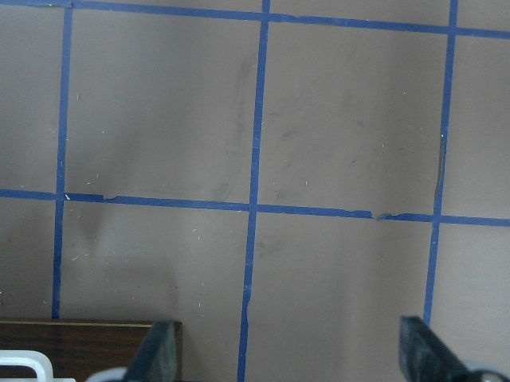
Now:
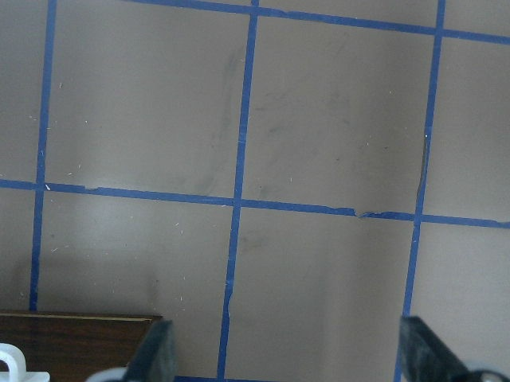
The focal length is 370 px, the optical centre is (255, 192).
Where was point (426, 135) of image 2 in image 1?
[442, 135]
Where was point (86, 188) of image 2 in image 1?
[105, 197]
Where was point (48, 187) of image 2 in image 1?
[67, 197]
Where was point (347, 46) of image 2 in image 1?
[359, 48]
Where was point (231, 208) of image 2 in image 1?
[247, 213]
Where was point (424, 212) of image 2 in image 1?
[442, 213]
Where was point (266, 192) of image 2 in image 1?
[282, 197]
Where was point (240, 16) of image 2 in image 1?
[251, 23]
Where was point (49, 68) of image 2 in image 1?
[66, 81]
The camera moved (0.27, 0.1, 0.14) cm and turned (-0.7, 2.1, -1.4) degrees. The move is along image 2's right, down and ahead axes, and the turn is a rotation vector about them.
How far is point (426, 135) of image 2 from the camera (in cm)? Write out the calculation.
In image 1: (442, 135)
Lens distortion: small
With the camera's turn undone = (442, 135) rotated by (0.7, -2.1, 1.4) degrees = (427, 136)
Parallax in x = 427 - 426 = 1 px, too small to triangulate
Estimated depth ≈ 47.5 cm
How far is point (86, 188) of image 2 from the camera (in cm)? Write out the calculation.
In image 1: (105, 197)
Lens distortion: small
With the camera's turn undone = (105, 197) rotated by (0.7, -2.1, 1.4) degrees = (89, 189)
Parallax in x = 89 - 86 = 3 px, too small to triangulate
Estimated depth ≈ 45.8 cm
